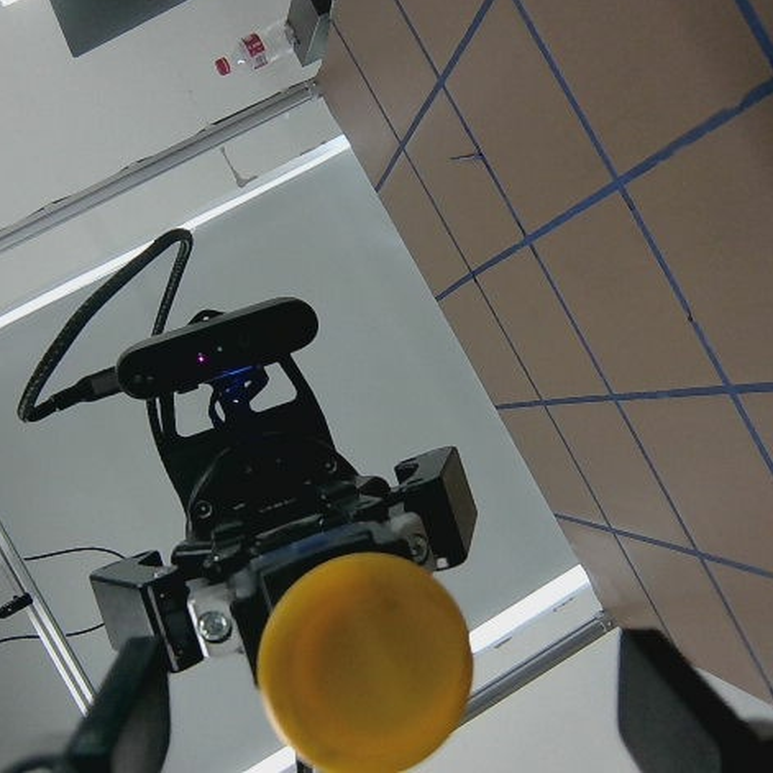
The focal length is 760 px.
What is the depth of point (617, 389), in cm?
100.7
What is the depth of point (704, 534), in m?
0.988
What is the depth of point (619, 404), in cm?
102.3
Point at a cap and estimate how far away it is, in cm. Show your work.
Pixel: (365, 658)
Endpoints: (258, 663), (473, 663)
Size in the image = 473 − 258 = 215 px
Physical size ≈ 4.9 cm
Distance from the camera = focal length × physical size ÷ size in the image = 760 × 4.9 ÷ 215 = 17.3 cm
